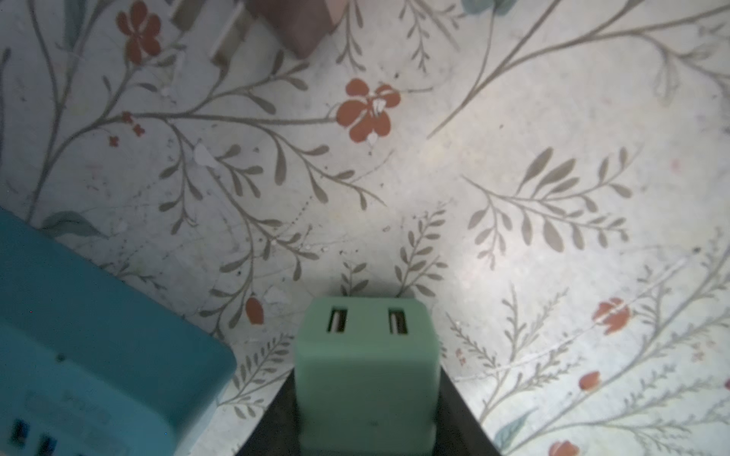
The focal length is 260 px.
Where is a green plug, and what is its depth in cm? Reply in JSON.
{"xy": [366, 350], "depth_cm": 7.1}
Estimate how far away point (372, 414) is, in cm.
7.3
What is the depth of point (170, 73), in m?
0.083
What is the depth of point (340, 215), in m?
0.088
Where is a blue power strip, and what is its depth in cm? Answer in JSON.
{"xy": [115, 376], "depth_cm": 7.7}
